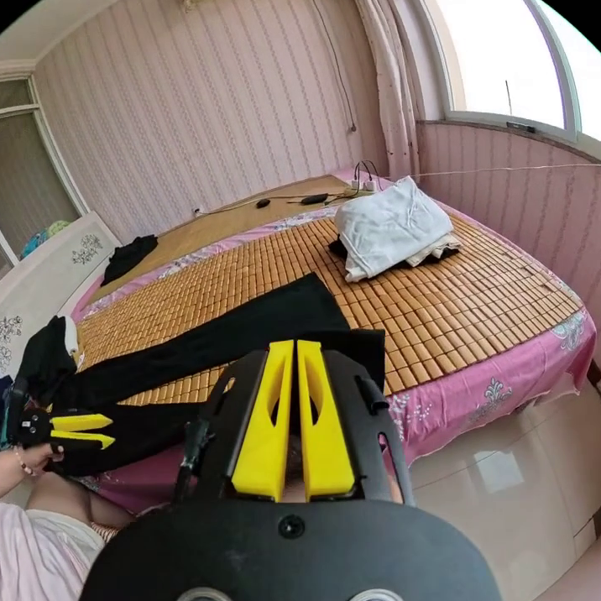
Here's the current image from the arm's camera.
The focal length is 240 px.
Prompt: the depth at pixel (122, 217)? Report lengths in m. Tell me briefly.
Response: Roughly 1.73 m.

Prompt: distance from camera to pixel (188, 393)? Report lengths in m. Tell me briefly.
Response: Maybe 0.44 m.

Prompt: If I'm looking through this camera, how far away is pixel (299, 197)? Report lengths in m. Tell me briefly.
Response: I'd estimate 1.40 m.

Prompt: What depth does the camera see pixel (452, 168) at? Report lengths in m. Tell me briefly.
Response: 1.31 m, roughly.

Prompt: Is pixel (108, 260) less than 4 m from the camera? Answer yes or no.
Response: Yes.

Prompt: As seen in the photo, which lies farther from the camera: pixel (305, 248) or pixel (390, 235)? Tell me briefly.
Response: The farther one is pixel (305, 248).

